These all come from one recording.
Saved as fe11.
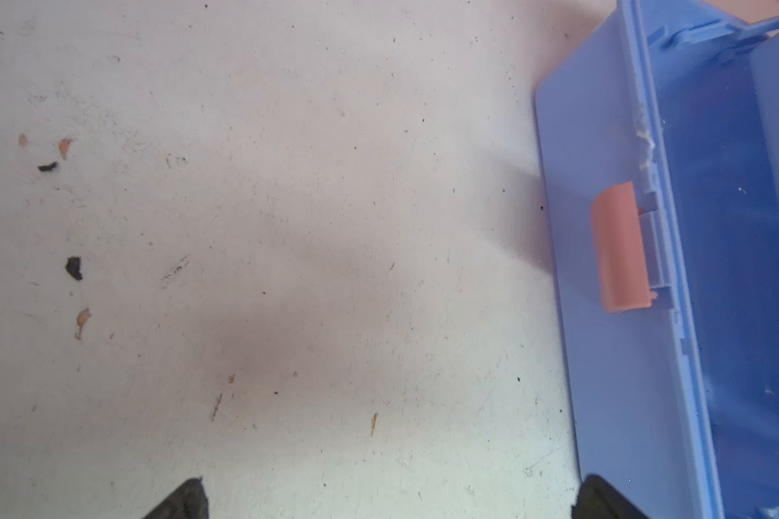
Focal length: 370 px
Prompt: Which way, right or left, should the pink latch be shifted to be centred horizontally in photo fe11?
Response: left

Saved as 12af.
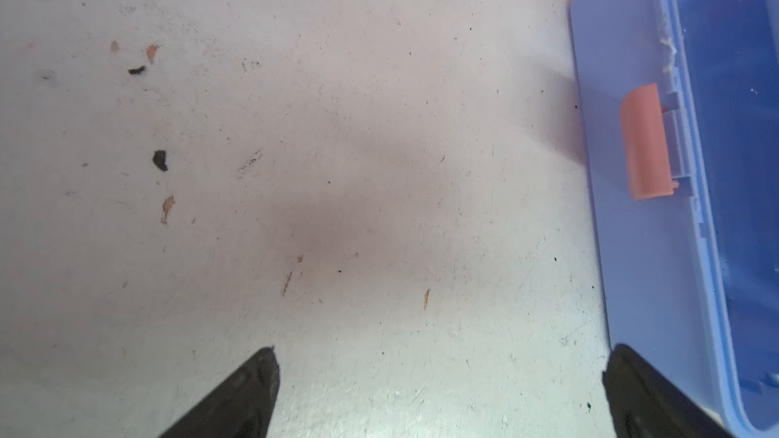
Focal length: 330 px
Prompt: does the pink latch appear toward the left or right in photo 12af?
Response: right

